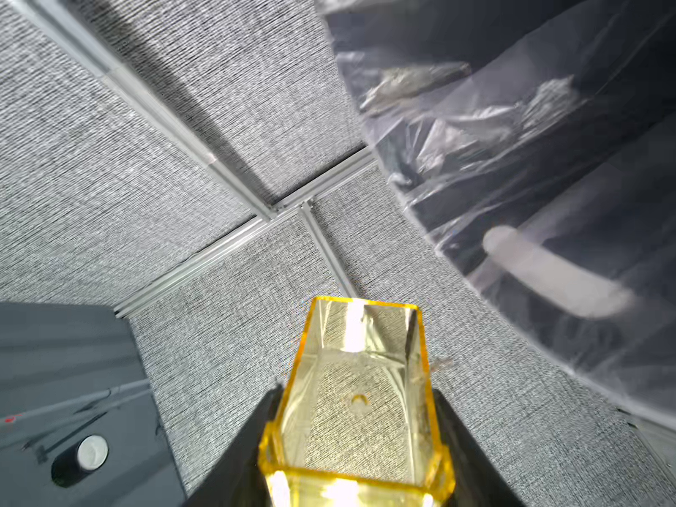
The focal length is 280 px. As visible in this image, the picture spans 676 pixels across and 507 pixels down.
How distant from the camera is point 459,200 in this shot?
0.19 meters

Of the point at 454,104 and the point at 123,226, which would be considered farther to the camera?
the point at 123,226

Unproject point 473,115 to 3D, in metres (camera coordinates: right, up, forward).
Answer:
(0.087, 0.083, 0.175)

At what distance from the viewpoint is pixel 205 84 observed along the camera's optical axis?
1.420 feet

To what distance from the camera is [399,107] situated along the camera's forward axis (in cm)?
18.3

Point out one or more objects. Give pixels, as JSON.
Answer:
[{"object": "clear yellow pencil sharpener tray", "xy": [356, 386]}]

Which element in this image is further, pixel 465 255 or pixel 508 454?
pixel 508 454

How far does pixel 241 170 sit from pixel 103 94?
0.28m

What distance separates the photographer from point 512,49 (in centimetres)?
16.3

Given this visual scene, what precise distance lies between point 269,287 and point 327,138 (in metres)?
0.40

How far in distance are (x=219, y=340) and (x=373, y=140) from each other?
743 millimetres

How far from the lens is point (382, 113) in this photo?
0.19 meters

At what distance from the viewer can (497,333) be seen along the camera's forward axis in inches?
26.68

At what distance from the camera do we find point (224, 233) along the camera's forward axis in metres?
0.79

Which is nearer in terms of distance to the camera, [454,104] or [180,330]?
[454,104]

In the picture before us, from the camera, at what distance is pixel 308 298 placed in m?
0.77

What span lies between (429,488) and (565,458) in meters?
0.82

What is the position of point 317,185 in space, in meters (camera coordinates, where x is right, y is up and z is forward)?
(-0.056, 0.178, 0.785)
